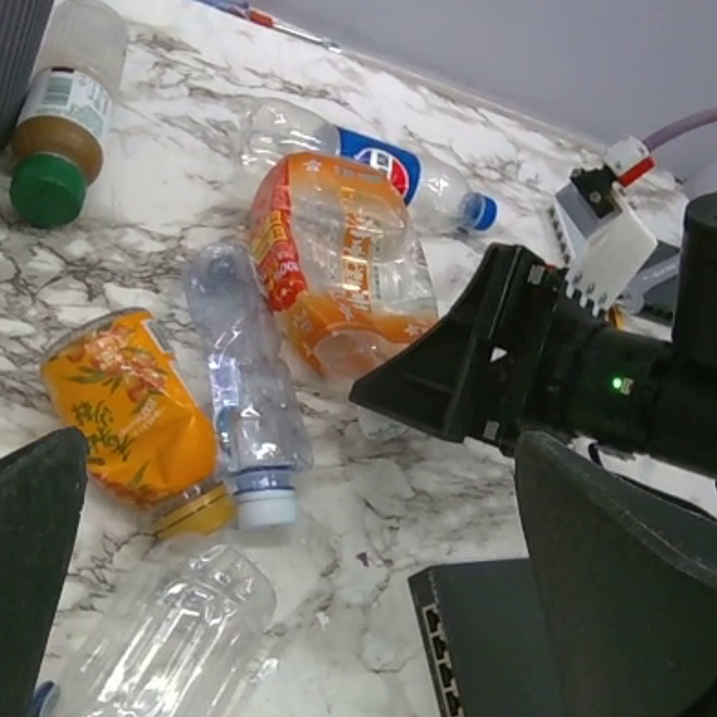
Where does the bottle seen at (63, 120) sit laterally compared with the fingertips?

left: 14.8 centimeters

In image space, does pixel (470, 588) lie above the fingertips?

no

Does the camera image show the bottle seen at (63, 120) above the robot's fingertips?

yes

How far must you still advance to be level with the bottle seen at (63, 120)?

28.9 centimeters

